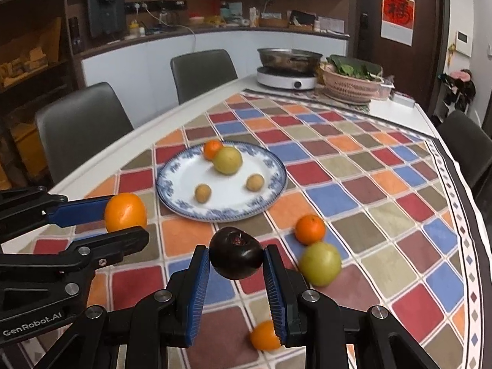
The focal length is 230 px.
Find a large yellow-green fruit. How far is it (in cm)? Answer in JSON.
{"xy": [227, 161], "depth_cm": 38.1}
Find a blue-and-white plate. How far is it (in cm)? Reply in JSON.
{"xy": [231, 202], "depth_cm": 34.9}
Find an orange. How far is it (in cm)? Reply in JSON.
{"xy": [125, 211], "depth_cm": 14.1}
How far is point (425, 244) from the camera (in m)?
0.265
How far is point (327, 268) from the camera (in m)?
0.220
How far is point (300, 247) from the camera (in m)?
0.285
